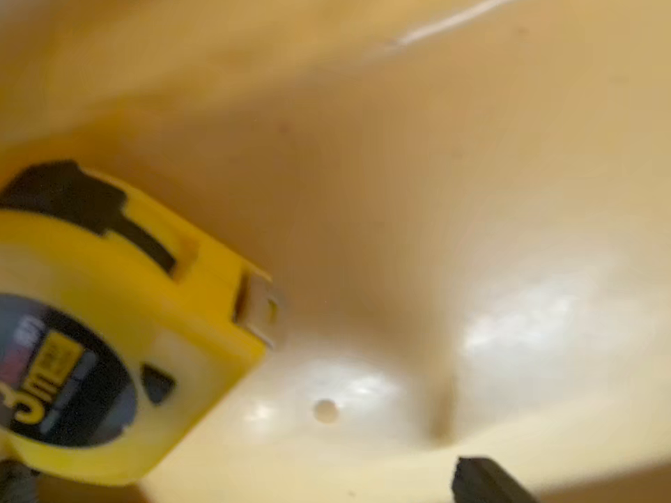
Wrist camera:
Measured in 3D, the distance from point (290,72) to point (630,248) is 7.0 cm.
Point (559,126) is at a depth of 9.1 cm.
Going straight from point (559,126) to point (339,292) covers 4.7 cm.
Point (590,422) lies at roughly 11.5 cm from the camera.
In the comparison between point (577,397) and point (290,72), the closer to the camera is point (290,72).
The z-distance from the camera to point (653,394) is 11.3 cm.
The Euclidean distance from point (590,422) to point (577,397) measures 0.7 cm.
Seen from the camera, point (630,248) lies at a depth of 10.0 cm.
